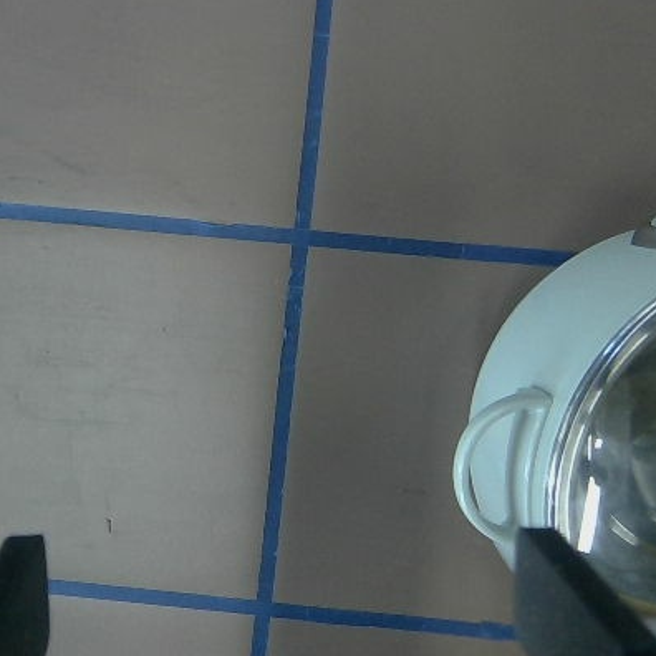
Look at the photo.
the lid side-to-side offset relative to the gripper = 23.3 cm right
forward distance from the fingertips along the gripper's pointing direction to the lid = 26.7 cm
